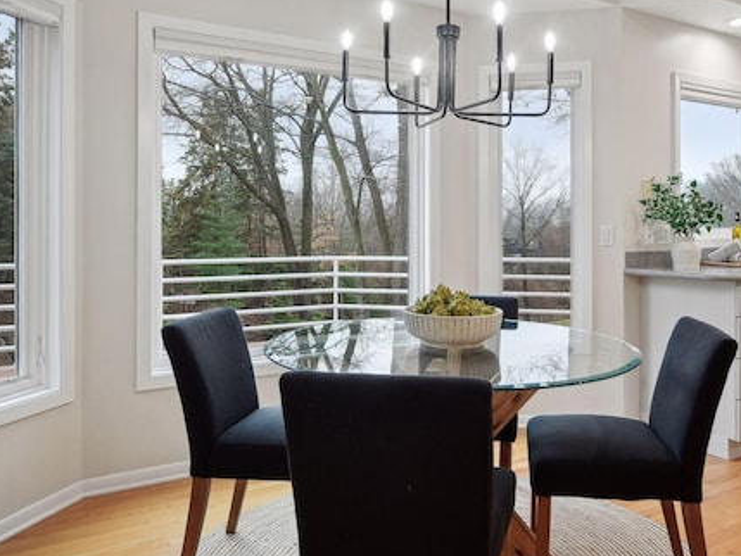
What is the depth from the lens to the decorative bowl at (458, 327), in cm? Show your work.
Edges: (405, 327), (501, 323)
Actual span across the view ≈ 27.7 cm
Apparent span = √((501 − 405)² + (327 − 323)²) = 96 px
Focal length ≈ 670 px
Distance from the camera = focal length × actual span ÷ apparent span = 670 × 27.7 ÷ 96 = 193.3 cm
